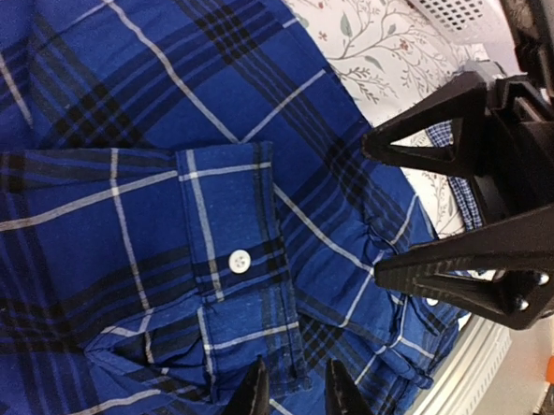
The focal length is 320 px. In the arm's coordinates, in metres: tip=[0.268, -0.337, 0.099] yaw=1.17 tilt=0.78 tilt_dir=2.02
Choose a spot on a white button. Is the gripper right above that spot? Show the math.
White button: pixel (240, 260)
Where the gripper would land: (209, 318)
Error right in the image ≈ 0.014 m
Error up in the image ≈ 0.034 m
Image right, in the arm's axes = (cos(yaw), sin(yaw)) = (cos(1.17), sin(1.17)) = (0.390, 0.921)
Image up, in the arm's axes = (-sin(yaw), cos(yaw)) = (-0.921, 0.390)
Move = error right · image right + error up · image up = 0.014 · (0.390, 0.921) + 0.034 · (-0.921, 0.390) = (-0.026, 0.026) m
Target = tip + move = (0.268, -0.337) + (-0.026, 0.026) = (0.242, -0.311) m
Length of the move = √((-0.026)² + 0.026²) = 0.037 m
Lined up (within 0.02 m)? 0.037 ≥ 0.02, so no
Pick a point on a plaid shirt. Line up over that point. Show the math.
Plaid shirt: pixel (182, 131)
Where the gripper would land: (209, 318)
Error right in the image ≈ -0.020 m
Error up in the image ≈ 0.104 m
Image right, in the arm's axes = (cos(yaw), sin(yaw)) = (cos(1.17), sin(1.17)) = (0.390, 0.921)
Image up, in the arm's axes = (-sin(yaw), cos(yaw)) = (-0.921, 0.390)
Move = error right · image right + error up · image up = -0.020 · (0.390, 0.921) + 0.104 · (-0.921, 0.390) = (-0.104, 0.022) m
Target = tip + move = (0.268, -0.337) + (-0.104, 0.022) = (0.164, -0.315) m
Length of the move = √((-0.104)² + 0.022²) = 0.106 m
Lined up to begin with (within 0.02 m)? 0.106 ≥ 0.02, so no
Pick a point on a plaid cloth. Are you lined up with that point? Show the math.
Plaid cloth: pixel (440, 134)
Where the gripper would land: (209, 318)
Error right in the image ≈ 0.238 m
Error up in the image ≈ 0.157 m
Image right, in the arm's axes = (cos(yaw), sin(yaw)) = (cos(1.17), sin(1.17)) = (0.390, 0.921)
Image up, in the arm's axes = (-sin(yaw), cos(yaw)) = (-0.921, 0.390)
Move = error right · image right + error up · image up = 0.238 · (0.390, 0.921) + 0.157 · (-0.921, 0.390) = (-0.052, 0.280) m
Target = tip + move = (0.268, -0.337) + (-0.052, 0.280) = (0.216, -0.057) m
Length of the move = √((-0.052)² + 0.280²) = 0.285 m
Lined up (within 0.02 m)? 0.285 ≥ 0.02, so no
